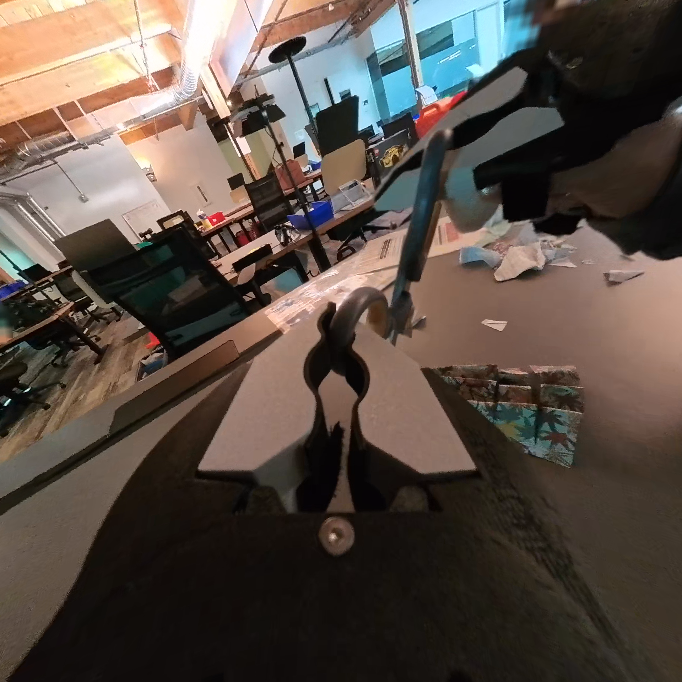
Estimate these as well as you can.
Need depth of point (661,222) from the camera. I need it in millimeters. 165 millimeters.
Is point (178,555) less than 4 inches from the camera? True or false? True.
